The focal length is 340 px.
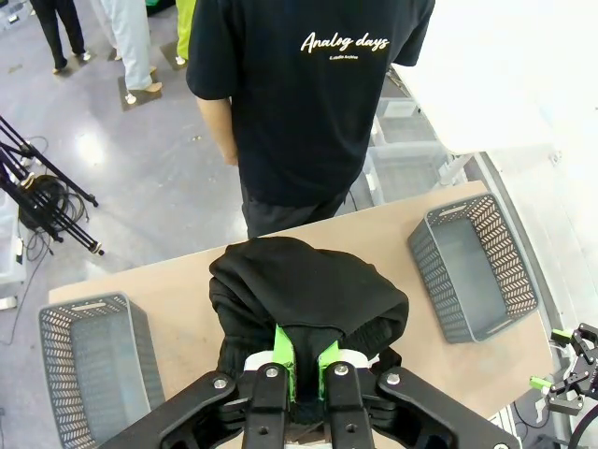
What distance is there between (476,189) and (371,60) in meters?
0.54

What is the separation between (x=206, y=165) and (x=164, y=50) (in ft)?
3.86

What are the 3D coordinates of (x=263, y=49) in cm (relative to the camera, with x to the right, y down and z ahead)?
(-5.2, -27.4, 47.0)

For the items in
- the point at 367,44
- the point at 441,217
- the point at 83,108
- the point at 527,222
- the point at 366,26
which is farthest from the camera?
the point at 83,108

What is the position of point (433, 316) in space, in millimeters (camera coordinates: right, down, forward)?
(310, 205, 713)

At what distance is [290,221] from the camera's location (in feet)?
2.99

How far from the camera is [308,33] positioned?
17.74 inches

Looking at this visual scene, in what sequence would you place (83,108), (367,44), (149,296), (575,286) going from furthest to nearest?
(83,108) → (575,286) → (149,296) → (367,44)

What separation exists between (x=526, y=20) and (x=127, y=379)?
229.0 centimetres

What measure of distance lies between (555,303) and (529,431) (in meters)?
0.79

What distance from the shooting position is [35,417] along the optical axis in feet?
3.91

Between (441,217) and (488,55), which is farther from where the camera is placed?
(488,55)

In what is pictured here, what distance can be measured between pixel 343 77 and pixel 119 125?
1.88 m

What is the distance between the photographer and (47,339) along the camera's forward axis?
1.705 feet

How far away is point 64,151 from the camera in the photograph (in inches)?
70.96

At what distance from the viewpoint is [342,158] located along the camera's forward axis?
2.439ft

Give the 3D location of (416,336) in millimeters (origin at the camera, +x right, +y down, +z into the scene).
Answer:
(264, 243, 693)

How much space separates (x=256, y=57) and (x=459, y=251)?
25.29 inches

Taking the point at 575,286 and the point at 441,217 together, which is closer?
the point at 441,217

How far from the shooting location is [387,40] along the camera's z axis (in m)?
0.50

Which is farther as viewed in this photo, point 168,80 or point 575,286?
point 168,80

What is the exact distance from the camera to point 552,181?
1488 mm

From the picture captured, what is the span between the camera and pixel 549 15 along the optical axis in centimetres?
112.1
